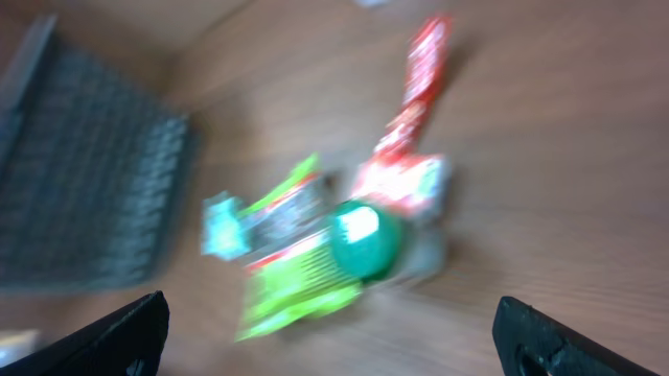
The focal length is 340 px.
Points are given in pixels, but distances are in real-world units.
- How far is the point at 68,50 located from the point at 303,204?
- 16.9 inches or so.
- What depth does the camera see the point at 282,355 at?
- Roughly 15.1 inches from the viewpoint.
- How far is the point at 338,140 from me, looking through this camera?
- I'd estimate 16.9 inches.
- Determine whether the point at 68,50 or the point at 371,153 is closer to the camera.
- The point at 371,153, I think.
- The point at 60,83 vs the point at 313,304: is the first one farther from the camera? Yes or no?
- yes
